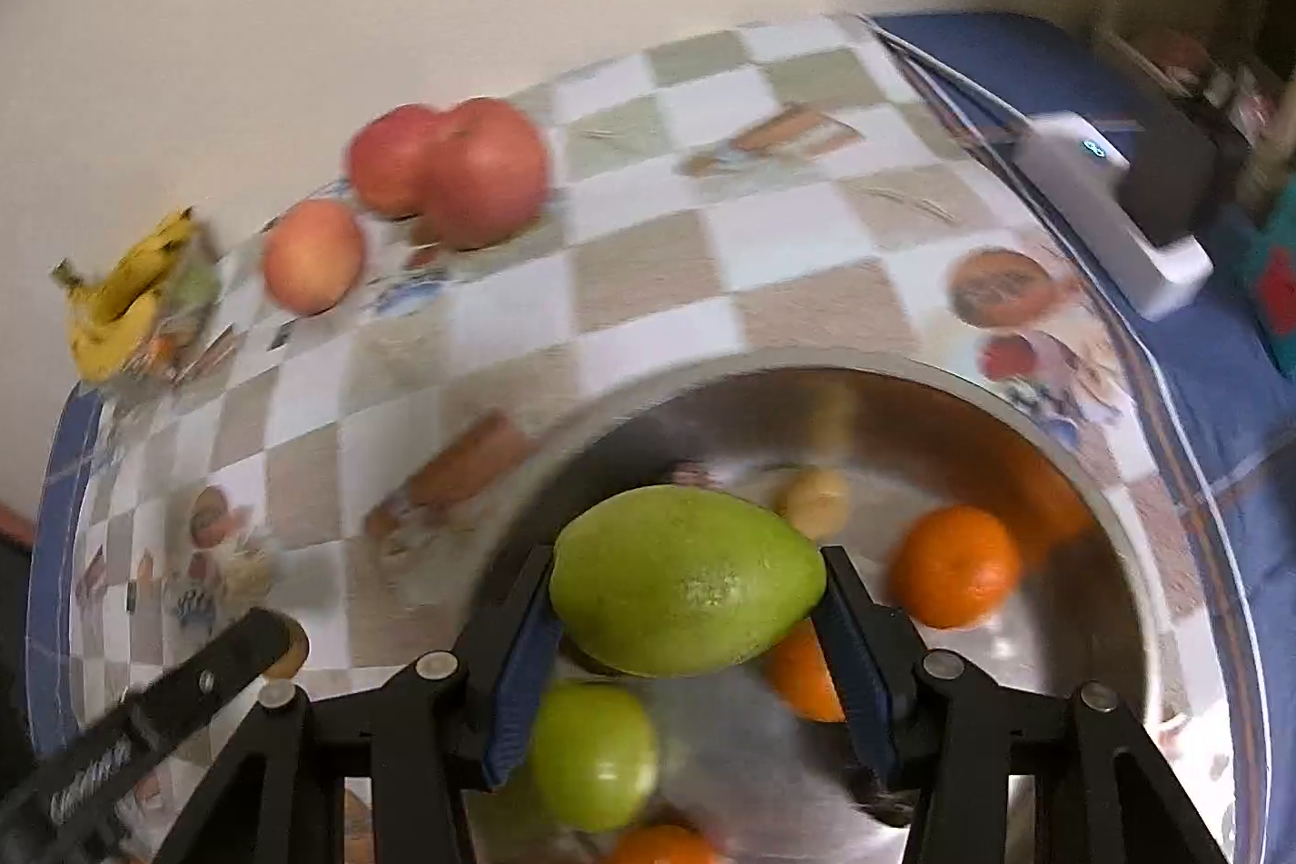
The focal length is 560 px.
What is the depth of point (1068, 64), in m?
0.28
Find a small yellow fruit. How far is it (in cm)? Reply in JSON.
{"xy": [814, 501], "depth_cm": 17.2}
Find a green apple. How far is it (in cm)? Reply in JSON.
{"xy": [593, 756], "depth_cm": 13.8}
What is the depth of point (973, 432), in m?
0.17
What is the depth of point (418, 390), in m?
0.24
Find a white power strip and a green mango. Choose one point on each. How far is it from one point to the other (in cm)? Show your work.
White power strip: at (1105, 203), depth ≈ 19.0 cm
Green mango: at (687, 580), depth ≈ 9.3 cm
Gap in the image plane ≈ 23.4 cm
Depth gap = 19.0 - 9.3 = 9.7 cm
Distance = √(gap in the image plane² + depth gap²) = √(23.4² + 9.7²) = 25.3 cm
